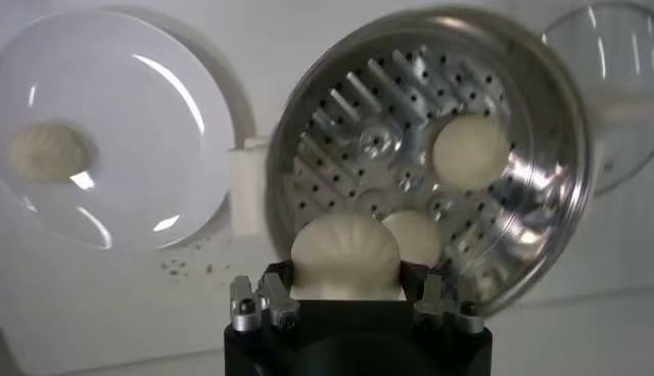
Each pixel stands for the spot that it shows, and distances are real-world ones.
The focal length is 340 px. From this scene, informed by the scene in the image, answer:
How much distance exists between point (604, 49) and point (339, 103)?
1.468ft

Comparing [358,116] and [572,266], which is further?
[572,266]

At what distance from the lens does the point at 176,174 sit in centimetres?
48.2

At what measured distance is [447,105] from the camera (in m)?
0.347

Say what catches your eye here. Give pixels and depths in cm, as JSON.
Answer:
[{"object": "perforated tray", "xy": [387, 133], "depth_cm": 35.4}, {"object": "held baozi", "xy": [344, 253], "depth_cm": 22.7}]

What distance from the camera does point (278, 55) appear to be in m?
0.457

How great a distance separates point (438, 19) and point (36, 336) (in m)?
0.730

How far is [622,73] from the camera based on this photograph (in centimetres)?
51.4

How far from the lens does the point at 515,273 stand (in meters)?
0.340

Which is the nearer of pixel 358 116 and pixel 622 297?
pixel 358 116

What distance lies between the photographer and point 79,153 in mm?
458

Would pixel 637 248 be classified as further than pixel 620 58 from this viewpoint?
Yes

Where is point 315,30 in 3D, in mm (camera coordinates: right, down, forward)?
(-21, -217, 454)

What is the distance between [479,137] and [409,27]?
122 mm

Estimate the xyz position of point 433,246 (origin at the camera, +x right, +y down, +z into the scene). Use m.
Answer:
(0.104, 0.055, 0.343)

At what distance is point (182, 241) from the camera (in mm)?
518

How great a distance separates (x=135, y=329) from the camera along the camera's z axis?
1.820 ft

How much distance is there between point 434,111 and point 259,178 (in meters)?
0.190
